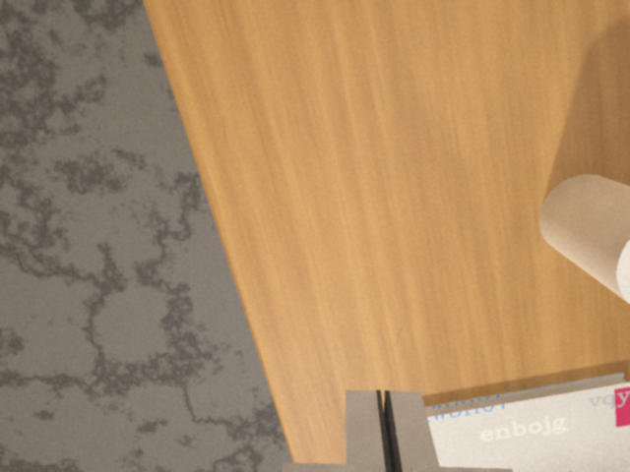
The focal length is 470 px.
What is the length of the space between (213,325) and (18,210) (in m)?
0.471

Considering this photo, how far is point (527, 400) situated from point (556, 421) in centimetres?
2.3

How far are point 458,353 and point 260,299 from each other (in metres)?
0.115

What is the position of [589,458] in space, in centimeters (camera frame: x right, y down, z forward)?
(16.0, 13.0, 27.4)

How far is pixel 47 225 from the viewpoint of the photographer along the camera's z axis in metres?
0.987

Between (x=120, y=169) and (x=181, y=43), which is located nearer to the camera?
(x=181, y=43)

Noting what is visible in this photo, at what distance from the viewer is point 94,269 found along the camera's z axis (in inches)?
40.01

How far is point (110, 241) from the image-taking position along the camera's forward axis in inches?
39.16

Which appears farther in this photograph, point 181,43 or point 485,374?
point 485,374

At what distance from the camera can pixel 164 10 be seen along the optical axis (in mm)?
214

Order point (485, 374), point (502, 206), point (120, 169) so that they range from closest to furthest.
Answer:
1. point (502, 206)
2. point (485, 374)
3. point (120, 169)

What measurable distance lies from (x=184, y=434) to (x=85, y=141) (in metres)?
0.719

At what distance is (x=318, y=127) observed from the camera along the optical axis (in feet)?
0.749

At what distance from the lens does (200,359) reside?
1.080m

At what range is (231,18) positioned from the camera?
8.43 inches

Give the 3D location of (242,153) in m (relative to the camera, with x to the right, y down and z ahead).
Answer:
(-0.036, -0.041, 0.233)

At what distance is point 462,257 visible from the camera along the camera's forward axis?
247 mm
